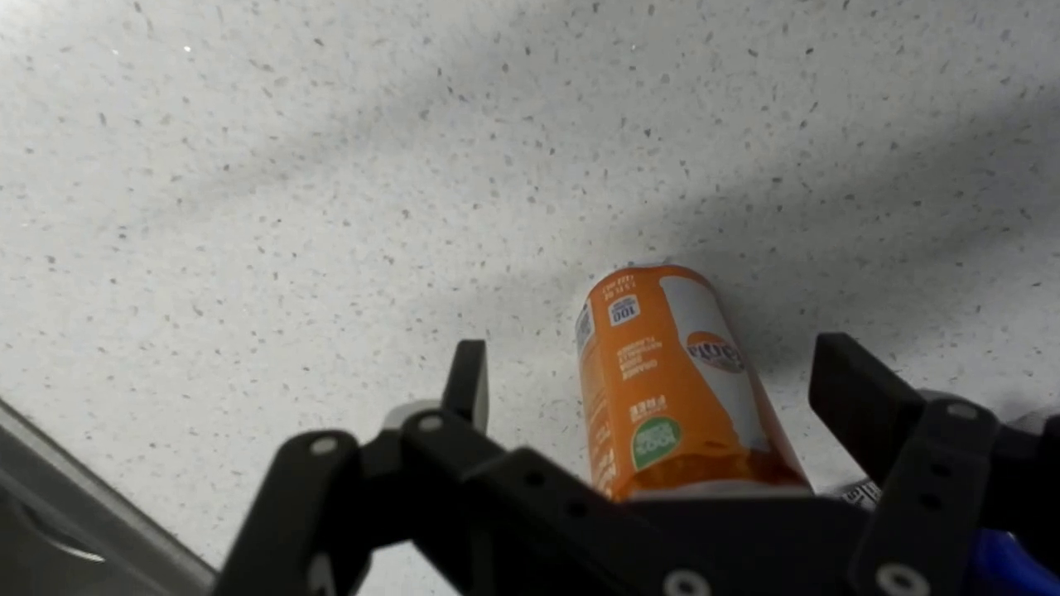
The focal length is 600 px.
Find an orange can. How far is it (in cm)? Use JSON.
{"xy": [682, 425], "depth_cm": 15.4}
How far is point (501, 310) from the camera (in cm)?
23.7
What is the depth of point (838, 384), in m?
0.145
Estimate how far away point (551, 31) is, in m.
0.184
